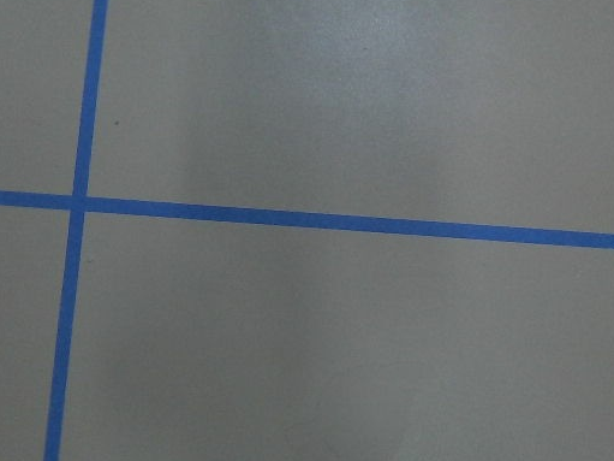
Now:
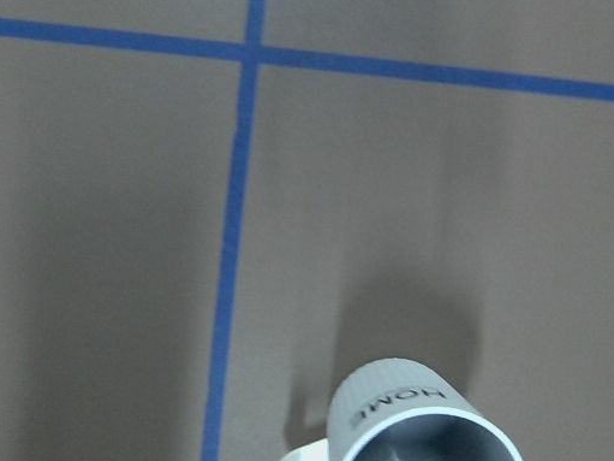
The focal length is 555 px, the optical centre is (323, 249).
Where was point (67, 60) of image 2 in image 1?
[522, 257]
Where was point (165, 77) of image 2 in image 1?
[603, 269]
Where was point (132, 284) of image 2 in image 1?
[581, 446]
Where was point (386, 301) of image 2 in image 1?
out of view
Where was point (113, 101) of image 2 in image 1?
[561, 290]
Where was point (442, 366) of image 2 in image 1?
out of view
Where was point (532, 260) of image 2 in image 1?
out of view
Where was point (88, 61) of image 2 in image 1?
[539, 257]
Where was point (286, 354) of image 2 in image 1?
out of view
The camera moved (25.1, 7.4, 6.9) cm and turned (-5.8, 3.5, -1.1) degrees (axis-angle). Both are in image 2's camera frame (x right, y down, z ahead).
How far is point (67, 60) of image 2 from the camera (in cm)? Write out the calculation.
Same point in image 1: (522, 257)
Lens distortion: small
Corrected for the turn = (522, 257) rotated by (5.8, -3.5, 1.1) degrees = (485, 205)
Parallax in x = 485 − 67 = 418 px
Pixels from centre = 485 − 323 = 162 px
Depth = (focal length × move right − pixels from centre × move ahead) ÷ parallax = (555 × 25.1 − 162 × 6.9) ÷ 418 = (13930.5 − 1117.8) ÷ 418 = 12812.7 ÷ 418 = 30.7 cm
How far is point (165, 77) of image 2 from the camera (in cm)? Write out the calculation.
Same point in image 1: (603, 269)
Lens distortion: small
Corrected for the turn = (603, 269) rotated by (5.8, -3.5, 1.1) degrees = (562, 218)
Parallax in x = 562 − 165 = 397 px
Pixels from centre = 562 − 323 = 239 px
Depth = (focal length × move right − pixels from centre × move ahead) ÷ parallax = (555 × 25.1 − 239 × 6.9) ÷ 397 = (13930.5 − 1649.1) ÷ 397 = 12281.4 ÷ 397 = 30.9 cm
